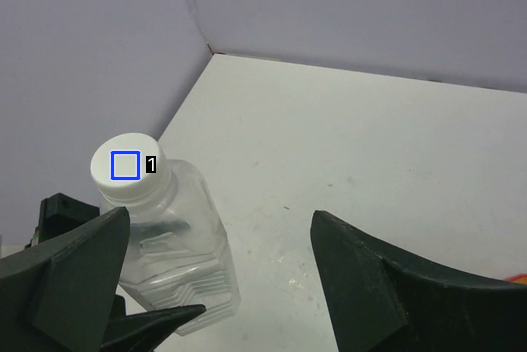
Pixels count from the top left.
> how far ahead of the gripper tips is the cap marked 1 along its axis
about 2.9 cm
